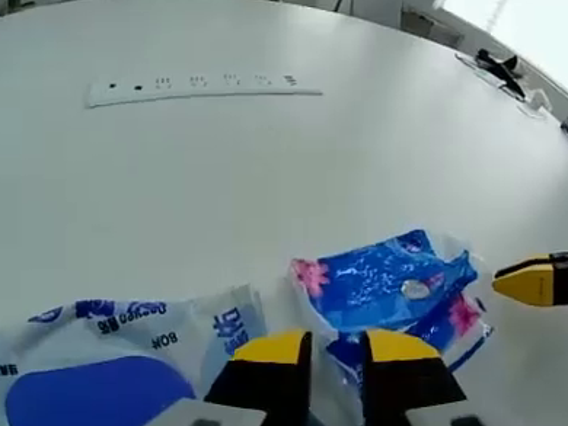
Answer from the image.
Between the white power strip at (206,86) and the blue tissue packet at (393,285), which is nearer the lens? Answer in a sentence.

Comparing the blue tissue packet at (393,285) with the white power strip at (206,86), the nearer to the camera is the blue tissue packet.

So how much further back is the spot at pixel (227,105) than the spot at pixel (114,153), then? Answer in a sentence.

The depth of the spot at pixel (227,105) minus the depth of the spot at pixel (114,153) comes out to 84 mm.

Quick one: depth of the white table at (152,183)? Answer in a sentence.

In this image, the depth of the white table at (152,183) is roughly 215 mm.

How far into the scene is the spot at pixel (190,73), counting from the camera? Answer in a sentence.

The picture puts the spot at pixel (190,73) at a depth of 341 mm.

